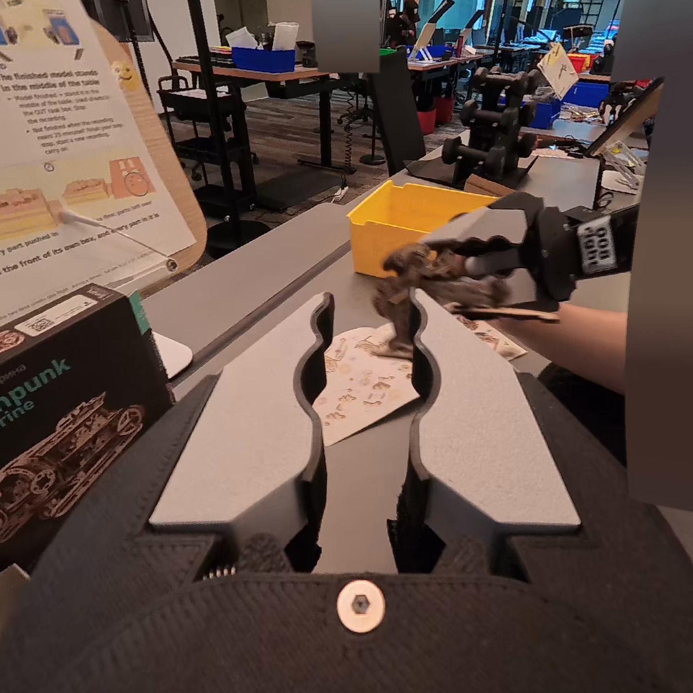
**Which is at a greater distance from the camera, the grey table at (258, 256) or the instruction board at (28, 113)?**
the grey table

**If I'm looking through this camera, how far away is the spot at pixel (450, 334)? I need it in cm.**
10.6 centimeters

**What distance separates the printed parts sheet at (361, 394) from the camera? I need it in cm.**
45.5 centimeters

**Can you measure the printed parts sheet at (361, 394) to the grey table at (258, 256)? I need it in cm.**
38.7 centimeters

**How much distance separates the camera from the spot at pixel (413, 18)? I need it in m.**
4.348 meters

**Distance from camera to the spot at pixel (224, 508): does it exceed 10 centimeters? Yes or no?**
no

